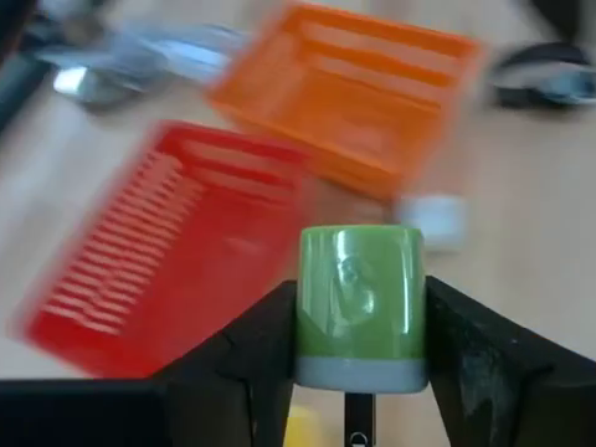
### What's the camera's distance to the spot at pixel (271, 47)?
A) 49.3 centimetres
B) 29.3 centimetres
B) 29.3 centimetres

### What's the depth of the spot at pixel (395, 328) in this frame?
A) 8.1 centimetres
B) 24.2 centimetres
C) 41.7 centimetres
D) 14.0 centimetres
A) 8.1 centimetres

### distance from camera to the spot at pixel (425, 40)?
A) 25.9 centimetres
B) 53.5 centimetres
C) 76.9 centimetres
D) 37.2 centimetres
A) 25.9 centimetres

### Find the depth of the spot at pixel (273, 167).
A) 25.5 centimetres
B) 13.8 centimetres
A) 25.5 centimetres

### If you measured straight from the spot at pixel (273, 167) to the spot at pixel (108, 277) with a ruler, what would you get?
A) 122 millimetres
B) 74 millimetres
A) 122 millimetres

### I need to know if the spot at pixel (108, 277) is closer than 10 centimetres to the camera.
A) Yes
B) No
B) No

